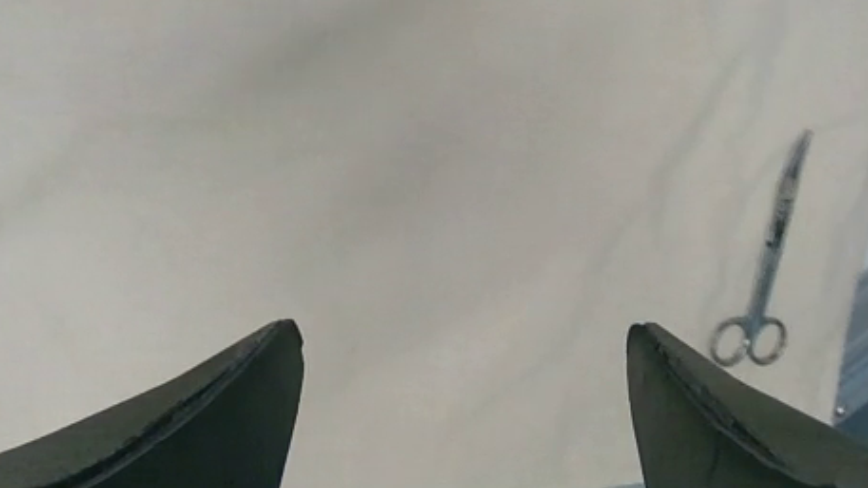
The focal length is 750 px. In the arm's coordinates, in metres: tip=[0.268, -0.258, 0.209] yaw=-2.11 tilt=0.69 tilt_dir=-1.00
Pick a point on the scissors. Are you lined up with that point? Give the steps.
Scissors: at (747, 327)
Spot straight below the gripper: (334, 176)
Offset right in the picture: about 0.226 m
Offset up in the picture: about -0.099 m
Picture right, in the arm's axes = (cos(yaw), sin(yaw)) = (cos(-2.11), sin(-2.11)) = (-0.513, -0.858)
Picture up, in the arm's axes = (-sin(yaw), cos(yaw)) = (0.858, -0.513)
Move = offset right * picture right + offset up * picture up = 0.226 * (-0.513, -0.858) + (-0.099) * (0.858, -0.513) = (-0.201, -0.143) m
Target = tip + move = (0.268, -0.258) + (-0.201, -0.143) = (0.067, -0.401) m
Length of the move = sqrt((-0.201)^2 + (-0.143)^2) = 0.247 m
Lined up (within 0.02 m)? 0.247 >= 0.02, so no
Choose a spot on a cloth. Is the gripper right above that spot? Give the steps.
Cloth: at (439, 75)
Spot straight below the gripper: (334, 176)
Offset right in the picture: about 0.047 m
Offset up in the picture: about 0.042 m
Picture right, in the arm's axes = (cos(yaw), sin(yaw)) = (cos(-2.11), sin(-2.11)) = (-0.513, -0.858)
Picture up, in the arm's axes = (-sin(yaw), cos(yaw)) = (0.858, -0.513)
Move = offset right * picture right + offset up * picture up = 0.047 * (-0.513, -0.858) + 0.042 * (0.858, -0.513) = (0.012, -0.062) m
Target = tip + move = (0.268, -0.258) + (0.012, -0.062) = (0.280, -0.320) m
Length of the move = sqrt(0.012^2 + (-0.062)^2) = 0.063 m
Lined up (within 0.02 m)? 0.063 >= 0.02, so no
